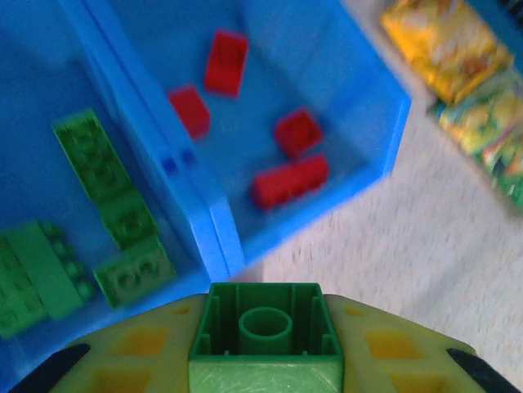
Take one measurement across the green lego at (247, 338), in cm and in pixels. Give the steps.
Real size ≈ 3.0 cm
Opposite edges: (195, 338), (336, 338)
Size in pixels = 336 - 195 = 141 px
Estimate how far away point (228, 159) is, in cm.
28.0
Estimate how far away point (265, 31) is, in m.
0.295
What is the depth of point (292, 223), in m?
0.223
